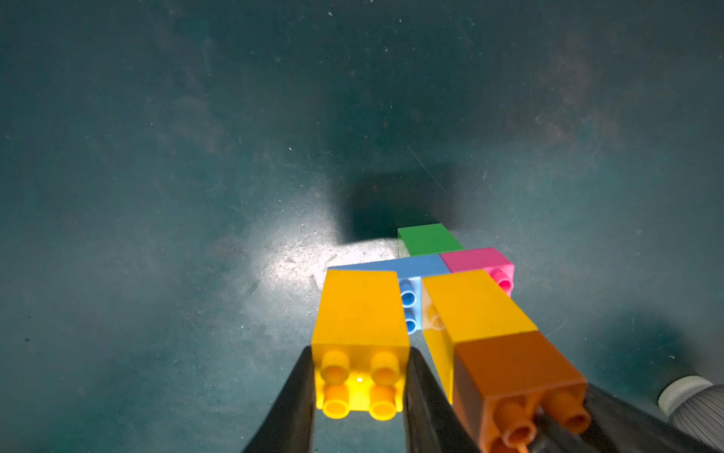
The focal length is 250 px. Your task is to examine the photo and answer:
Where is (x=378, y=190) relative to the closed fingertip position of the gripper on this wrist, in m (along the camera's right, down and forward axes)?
(0.013, -0.069, 0.070)

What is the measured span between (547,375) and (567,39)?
166 millimetres

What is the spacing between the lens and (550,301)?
20.1 centimetres

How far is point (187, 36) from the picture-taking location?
0.436ft

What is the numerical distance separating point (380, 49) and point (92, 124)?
0.168m

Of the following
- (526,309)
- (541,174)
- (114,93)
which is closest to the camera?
(114,93)

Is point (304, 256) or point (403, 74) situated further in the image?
point (304, 256)

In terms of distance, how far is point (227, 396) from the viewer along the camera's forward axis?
0.218 m

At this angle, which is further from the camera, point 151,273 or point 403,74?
point 151,273

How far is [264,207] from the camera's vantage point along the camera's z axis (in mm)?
165

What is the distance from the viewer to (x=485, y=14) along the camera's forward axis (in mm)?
136

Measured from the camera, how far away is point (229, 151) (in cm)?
15.2

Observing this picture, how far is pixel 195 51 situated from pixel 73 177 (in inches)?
4.16

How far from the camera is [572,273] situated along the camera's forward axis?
0.194 metres

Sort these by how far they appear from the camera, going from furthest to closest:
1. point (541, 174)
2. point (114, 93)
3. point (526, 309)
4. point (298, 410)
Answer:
point (526, 309) → point (541, 174) → point (114, 93) → point (298, 410)

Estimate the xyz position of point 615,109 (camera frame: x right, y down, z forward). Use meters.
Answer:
(0.158, -0.065, 0.156)

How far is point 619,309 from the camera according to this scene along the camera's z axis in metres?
0.208

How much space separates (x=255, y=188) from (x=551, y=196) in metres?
0.197

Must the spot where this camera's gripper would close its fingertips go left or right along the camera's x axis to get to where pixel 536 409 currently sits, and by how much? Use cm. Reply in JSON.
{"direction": "right", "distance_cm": 5.3}

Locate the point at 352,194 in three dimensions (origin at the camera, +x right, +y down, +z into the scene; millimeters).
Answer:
(-4, -17, 165)

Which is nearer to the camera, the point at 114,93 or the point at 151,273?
the point at 114,93

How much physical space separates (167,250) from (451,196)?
19.4cm

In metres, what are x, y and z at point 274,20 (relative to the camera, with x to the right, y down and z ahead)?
(-0.044, -0.098, 0.132)

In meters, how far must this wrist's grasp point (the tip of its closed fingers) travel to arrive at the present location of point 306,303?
0.104

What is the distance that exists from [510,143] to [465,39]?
63mm

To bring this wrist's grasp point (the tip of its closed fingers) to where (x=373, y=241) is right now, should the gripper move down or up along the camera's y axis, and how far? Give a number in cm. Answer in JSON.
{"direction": "up", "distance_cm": 3.7}

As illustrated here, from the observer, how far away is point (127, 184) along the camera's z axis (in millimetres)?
155
